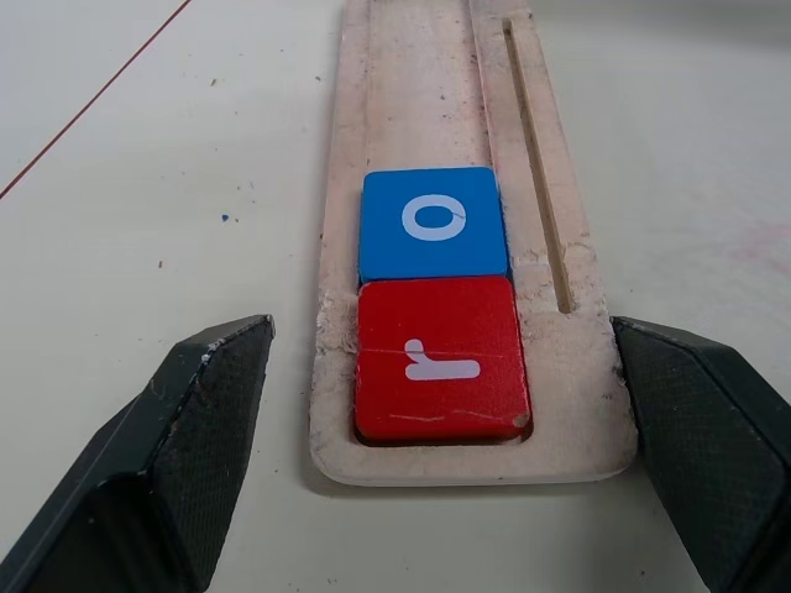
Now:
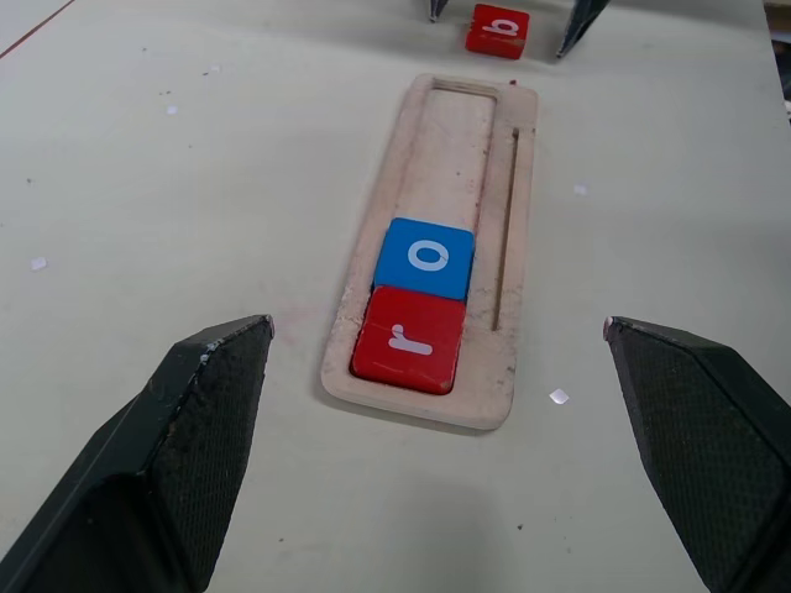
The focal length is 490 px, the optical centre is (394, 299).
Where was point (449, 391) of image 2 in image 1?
moved
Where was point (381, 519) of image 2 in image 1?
out of view
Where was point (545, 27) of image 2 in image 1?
out of view
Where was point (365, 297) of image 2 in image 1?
moved
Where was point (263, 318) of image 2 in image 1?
on the gripper
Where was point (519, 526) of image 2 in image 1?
out of view
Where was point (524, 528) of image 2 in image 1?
out of view
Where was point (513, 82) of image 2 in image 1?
out of view
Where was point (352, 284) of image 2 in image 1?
moved
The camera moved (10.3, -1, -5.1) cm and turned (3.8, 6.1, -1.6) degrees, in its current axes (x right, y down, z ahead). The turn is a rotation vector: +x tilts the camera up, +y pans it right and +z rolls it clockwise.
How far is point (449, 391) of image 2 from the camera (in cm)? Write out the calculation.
Same point in image 1: it moved, so can't triangulate
Depth by eye ~ 14.4 cm
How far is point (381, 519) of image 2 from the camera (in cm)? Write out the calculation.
Same point in image 1: out of view, so can't triangulate
Depth by eye ~ 12.8 cm
